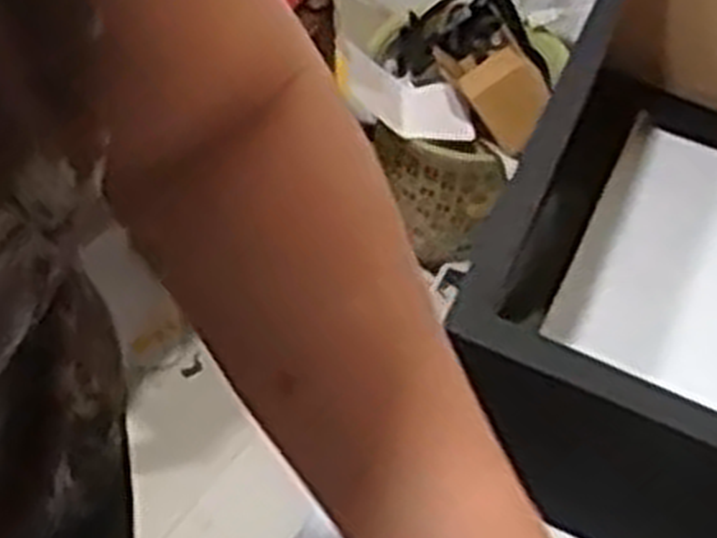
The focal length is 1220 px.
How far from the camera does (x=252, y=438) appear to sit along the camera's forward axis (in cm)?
150.7

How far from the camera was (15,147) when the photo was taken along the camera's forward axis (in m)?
0.26

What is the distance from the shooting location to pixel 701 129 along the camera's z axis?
0.87m

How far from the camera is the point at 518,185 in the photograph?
717 millimetres

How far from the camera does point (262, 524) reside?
1.49 meters

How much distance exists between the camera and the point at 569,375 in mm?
587

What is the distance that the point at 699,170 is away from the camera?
0.86 m

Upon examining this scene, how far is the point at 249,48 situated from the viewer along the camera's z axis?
1.233 ft

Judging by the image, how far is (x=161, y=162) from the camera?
1.326 feet
